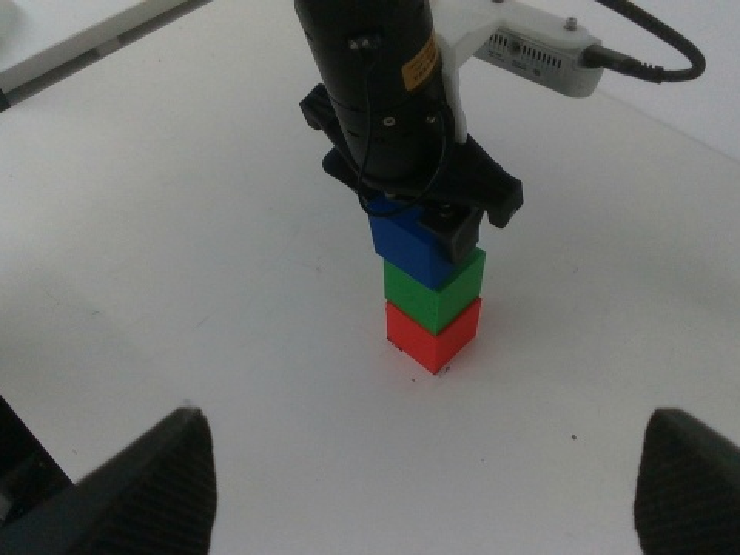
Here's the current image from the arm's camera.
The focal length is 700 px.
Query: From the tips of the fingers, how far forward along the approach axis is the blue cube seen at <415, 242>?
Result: around 285 millimetres
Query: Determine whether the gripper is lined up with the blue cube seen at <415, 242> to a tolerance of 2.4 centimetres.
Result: no
